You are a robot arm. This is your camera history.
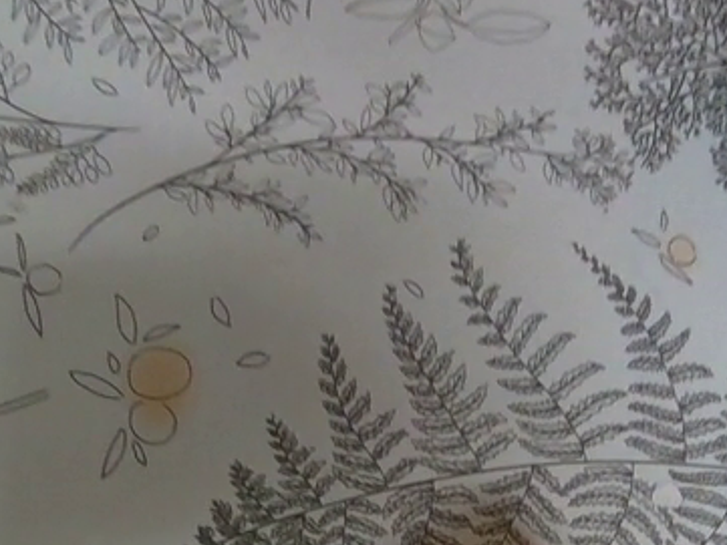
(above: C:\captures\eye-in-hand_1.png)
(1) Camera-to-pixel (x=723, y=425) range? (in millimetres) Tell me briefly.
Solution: Maybe 186 millimetres.
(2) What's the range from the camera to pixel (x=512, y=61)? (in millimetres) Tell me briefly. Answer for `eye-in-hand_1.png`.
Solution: Somewhere near 195 millimetres.
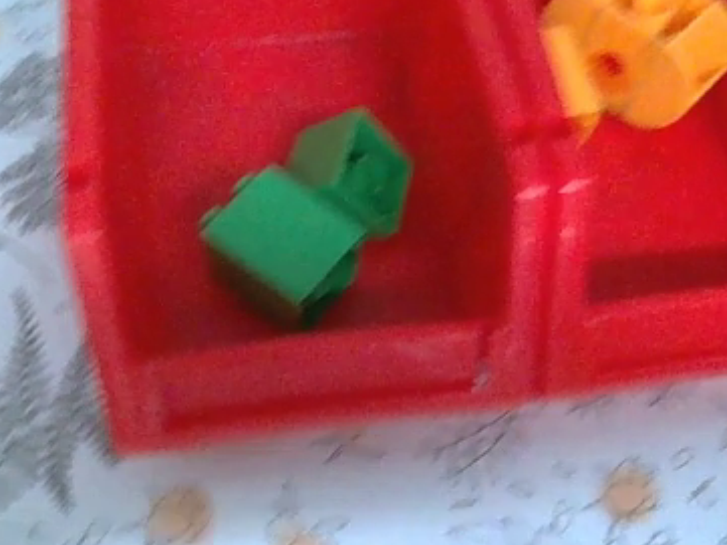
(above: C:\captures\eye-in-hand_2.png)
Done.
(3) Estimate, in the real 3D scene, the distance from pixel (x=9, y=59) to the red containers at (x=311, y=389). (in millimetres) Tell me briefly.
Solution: Roughly 194 millimetres in a straight line.
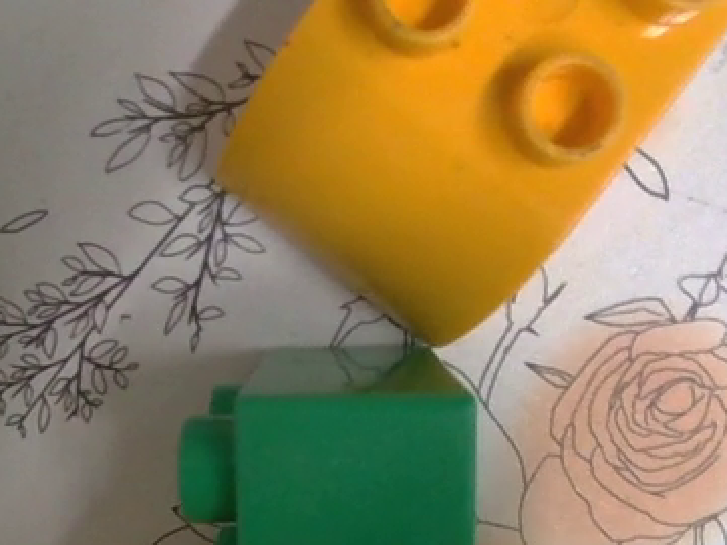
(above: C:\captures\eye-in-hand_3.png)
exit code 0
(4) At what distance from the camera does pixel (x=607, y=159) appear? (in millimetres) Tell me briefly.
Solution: 74 millimetres or so.
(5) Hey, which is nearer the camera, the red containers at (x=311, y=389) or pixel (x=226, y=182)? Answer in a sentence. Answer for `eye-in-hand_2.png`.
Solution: The red containers at (x=311, y=389) are the nearer one.
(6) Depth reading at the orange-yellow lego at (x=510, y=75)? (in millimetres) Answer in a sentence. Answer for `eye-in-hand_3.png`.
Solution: It's 73 millimetres away.
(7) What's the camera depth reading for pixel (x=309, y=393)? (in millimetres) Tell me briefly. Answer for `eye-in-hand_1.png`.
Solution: Approximately 165 millimetres.
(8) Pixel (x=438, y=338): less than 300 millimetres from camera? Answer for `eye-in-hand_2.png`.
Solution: yes
